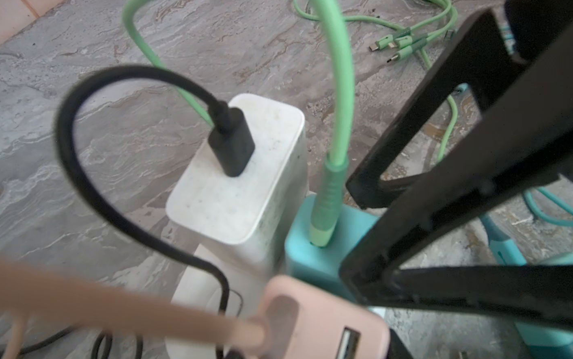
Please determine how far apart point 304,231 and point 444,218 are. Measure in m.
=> The distance of point 304,231 from point 444,218 is about 0.048 meters.
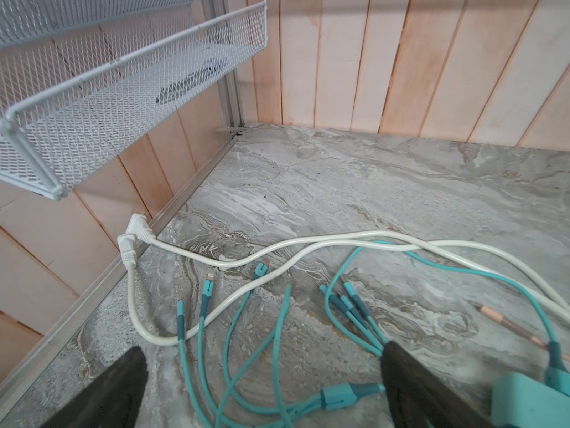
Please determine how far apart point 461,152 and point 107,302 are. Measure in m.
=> The distance of point 461,152 from point 107,302 is about 0.491 meters.
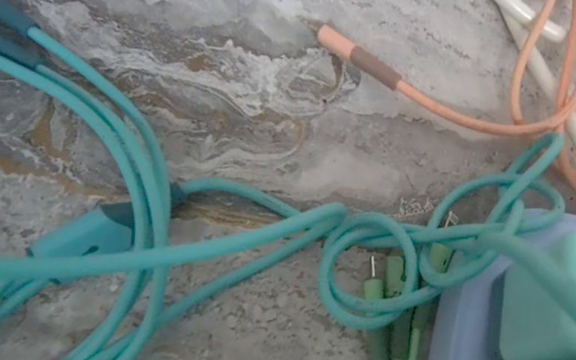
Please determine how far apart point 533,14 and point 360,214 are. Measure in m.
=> The distance of point 533,14 from point 360,214 is about 0.105 meters.
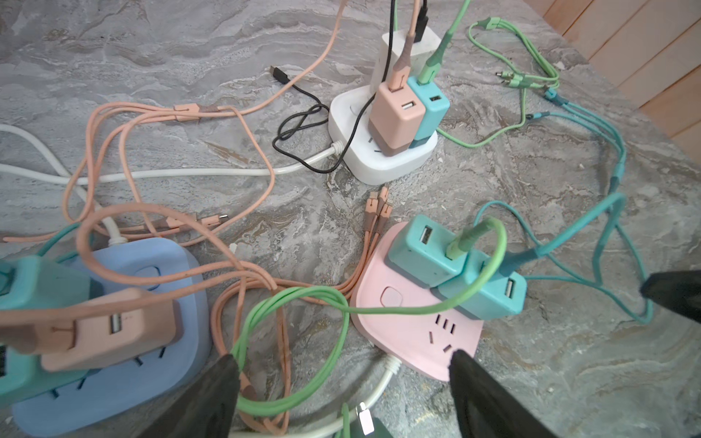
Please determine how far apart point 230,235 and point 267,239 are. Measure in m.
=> The distance of point 230,235 from point 267,239 is about 0.032 meters.
